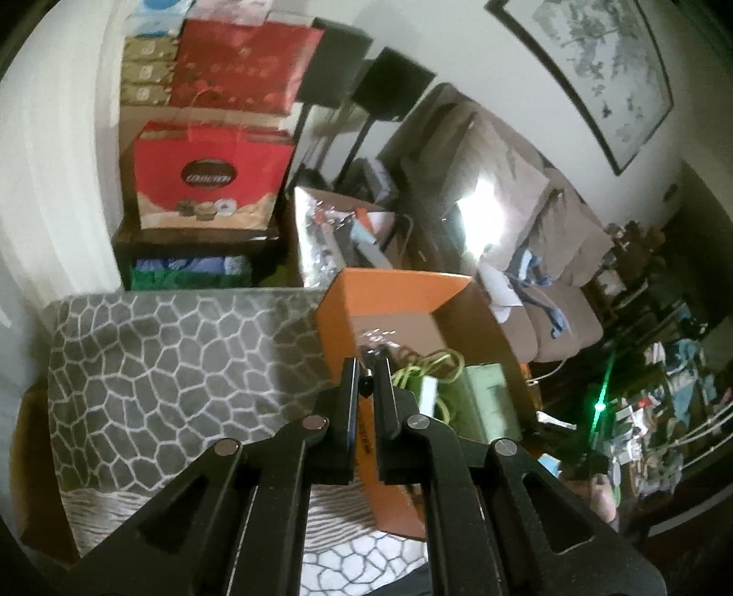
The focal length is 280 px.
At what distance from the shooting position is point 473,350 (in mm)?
431

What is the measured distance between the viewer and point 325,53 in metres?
0.456

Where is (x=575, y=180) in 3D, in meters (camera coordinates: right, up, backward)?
(1.366, 0.741, -1.338)

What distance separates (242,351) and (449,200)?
742 mm

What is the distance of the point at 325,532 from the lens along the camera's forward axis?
0.219 metres

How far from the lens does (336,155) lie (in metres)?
1.031

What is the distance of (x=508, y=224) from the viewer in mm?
1029

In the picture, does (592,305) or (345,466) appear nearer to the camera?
(345,466)

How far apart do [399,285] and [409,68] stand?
67.0 centimetres

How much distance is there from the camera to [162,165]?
15.50 inches

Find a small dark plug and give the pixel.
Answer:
[366,384]

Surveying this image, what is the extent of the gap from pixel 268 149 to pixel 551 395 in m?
2.041

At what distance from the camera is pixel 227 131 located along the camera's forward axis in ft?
1.432

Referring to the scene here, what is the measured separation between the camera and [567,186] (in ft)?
3.704

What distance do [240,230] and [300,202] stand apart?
16.7 cm

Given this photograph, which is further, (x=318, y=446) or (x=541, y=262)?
(x=541, y=262)

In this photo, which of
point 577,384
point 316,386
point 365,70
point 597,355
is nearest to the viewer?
point 316,386

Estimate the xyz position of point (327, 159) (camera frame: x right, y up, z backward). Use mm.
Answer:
(-146, 546, -1037)
